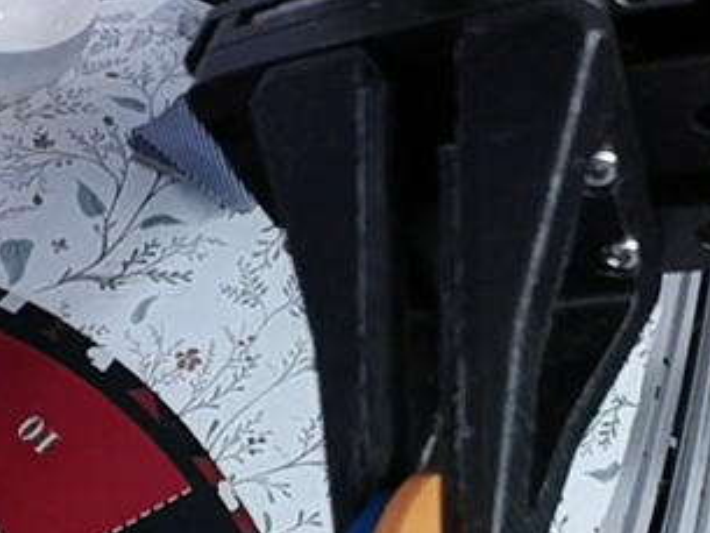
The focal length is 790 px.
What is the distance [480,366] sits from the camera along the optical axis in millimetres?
94

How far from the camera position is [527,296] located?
95 millimetres

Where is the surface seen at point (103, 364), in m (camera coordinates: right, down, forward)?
(-0.127, 0.048, 0.384)

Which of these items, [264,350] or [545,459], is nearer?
[545,459]

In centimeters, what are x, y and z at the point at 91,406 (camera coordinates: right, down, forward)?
(-12.8, 6.6, 36.7)

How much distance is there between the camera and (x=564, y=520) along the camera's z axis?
1.325ft

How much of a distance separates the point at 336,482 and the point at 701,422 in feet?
1.487

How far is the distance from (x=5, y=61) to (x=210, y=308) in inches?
7.52

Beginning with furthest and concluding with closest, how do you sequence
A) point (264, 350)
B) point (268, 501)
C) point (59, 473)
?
point (264, 350) > point (268, 501) > point (59, 473)

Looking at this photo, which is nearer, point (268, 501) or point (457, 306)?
point (457, 306)

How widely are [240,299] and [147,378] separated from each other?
75 millimetres

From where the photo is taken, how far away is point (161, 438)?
368mm

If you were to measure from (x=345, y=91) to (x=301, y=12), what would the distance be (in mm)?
27

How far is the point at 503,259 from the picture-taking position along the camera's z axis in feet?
0.317

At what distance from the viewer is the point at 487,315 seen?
0.313ft

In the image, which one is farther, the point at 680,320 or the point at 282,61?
the point at 680,320

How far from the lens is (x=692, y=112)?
0.405 ft

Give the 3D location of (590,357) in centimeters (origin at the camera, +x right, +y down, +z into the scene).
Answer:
(3.8, 1.4, 12.2)

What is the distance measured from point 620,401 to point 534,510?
40.3 cm

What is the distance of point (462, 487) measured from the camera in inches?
3.58

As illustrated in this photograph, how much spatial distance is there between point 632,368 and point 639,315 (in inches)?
15.40

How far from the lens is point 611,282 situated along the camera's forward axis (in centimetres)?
12.7

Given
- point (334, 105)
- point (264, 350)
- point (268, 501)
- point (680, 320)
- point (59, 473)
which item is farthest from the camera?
point (680, 320)
